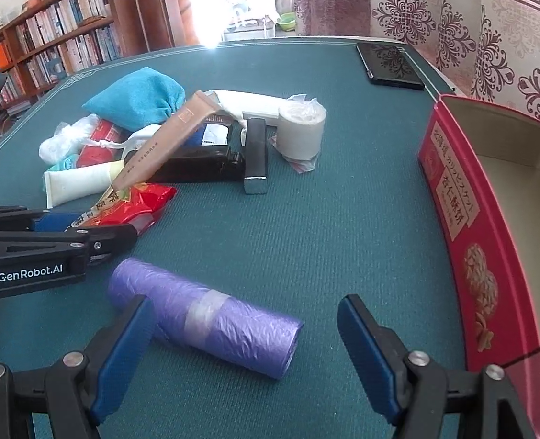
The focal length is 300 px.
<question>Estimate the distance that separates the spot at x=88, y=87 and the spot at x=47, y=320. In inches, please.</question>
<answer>Roughly 18.4 inches</answer>
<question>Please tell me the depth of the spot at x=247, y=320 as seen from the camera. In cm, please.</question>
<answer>Roughly 12.8 centimeters</answer>
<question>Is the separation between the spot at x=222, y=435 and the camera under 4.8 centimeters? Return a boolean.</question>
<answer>False</answer>
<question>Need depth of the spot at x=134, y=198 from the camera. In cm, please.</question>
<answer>Roughly 19.2 centimeters</answer>
